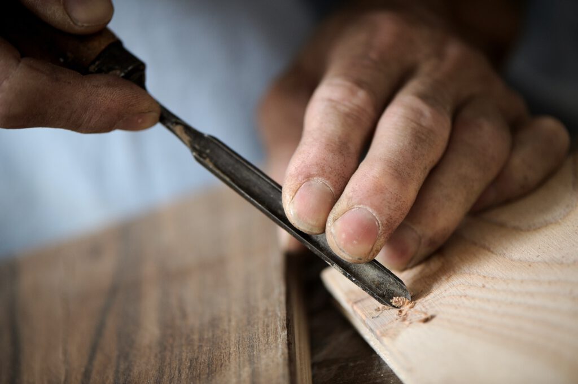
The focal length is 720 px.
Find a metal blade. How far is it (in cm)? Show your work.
Pixel: (274, 207)
Opposite edges: (162, 114), (408, 299)
Size in the image = √((408 - 162)² + (299 - 114)²) = 308 px
True size ≈ 9.0 cm
Depth = focal length × true size / size in the image = 720 × 9.0 / 308 = 21.0 cm
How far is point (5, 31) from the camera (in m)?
0.208
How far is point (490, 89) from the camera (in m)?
0.263
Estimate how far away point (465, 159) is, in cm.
22.3
